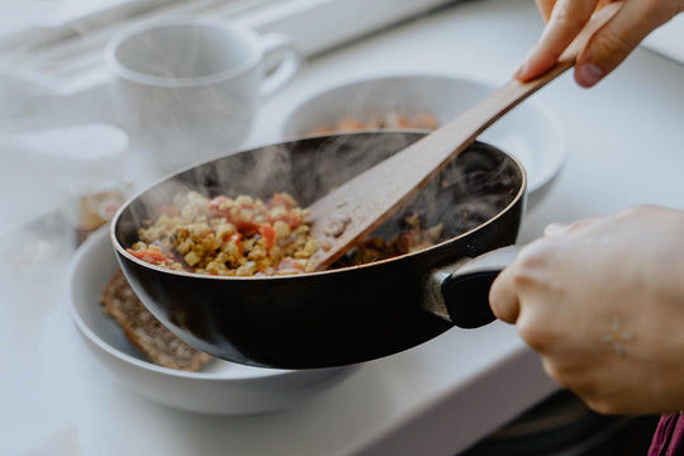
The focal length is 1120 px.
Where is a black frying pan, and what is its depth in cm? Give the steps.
Position in the image: (343, 291)
Edge pixels: (134, 288), (518, 223)
Size in the image = sqrt((518 - 134)^2 + (288 - 223)^2) = 389 px
Physical size: about 18.2 cm
Distance = focal length * physical size / size in the image = 1120 * 18.2 / 389 = 52.4 cm
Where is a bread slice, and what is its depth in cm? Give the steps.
Position in the image: (148, 328)
Edge pixels: (104, 289), (196, 370)
Size in the image = sqrt((196 - 104)^2 + (370 - 289)^2) = 123 px
Physical size: about 6.9 cm
Distance = focal length * physical size / size in the image = 1120 * 6.9 / 123 = 62.8 cm
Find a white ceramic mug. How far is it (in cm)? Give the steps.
Position in the image: (194, 86)
Edge pixels: (118, 109), (298, 53)
Size in the image = sqrt((298 - 118)^2 + (109 - 53)^2) = 189 px
Physical size: about 12.5 cm
Distance = focal length * physical size / size in the image = 1120 * 12.5 / 189 = 74.1 cm
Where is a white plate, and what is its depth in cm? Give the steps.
Position in the image: (446, 105)
Edge pixels: (302, 100), (563, 138)
Size in the image = sqrt((563 - 302)^2 + (138 - 100)^2) = 264 px
Physical size: about 18.8 cm
Distance = focal length * physical size / size in the image = 1120 * 18.8 / 264 = 79.8 cm
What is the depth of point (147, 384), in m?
0.56
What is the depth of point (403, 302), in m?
0.51
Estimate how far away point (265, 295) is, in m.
0.51
